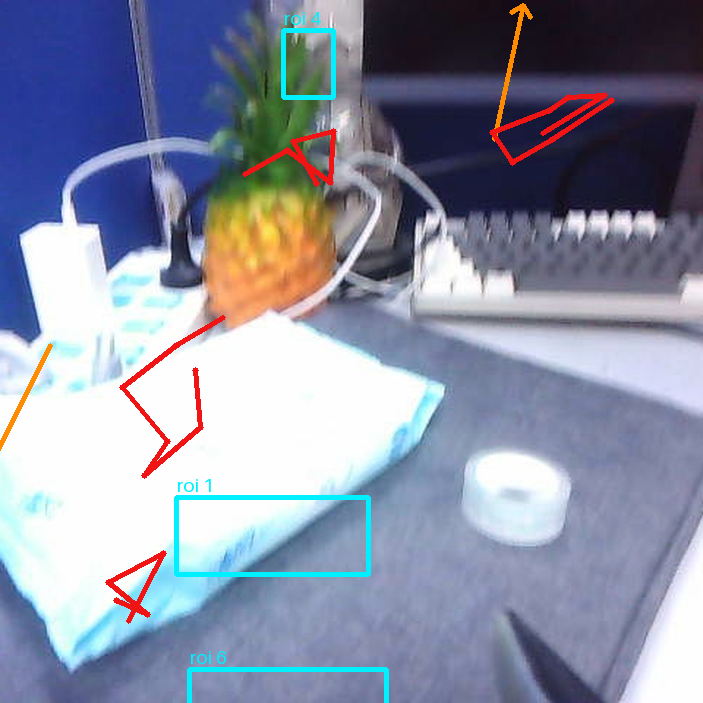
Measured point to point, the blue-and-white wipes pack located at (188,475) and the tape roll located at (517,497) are 5.9 in apart.
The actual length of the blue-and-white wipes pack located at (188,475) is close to 7.7 in.
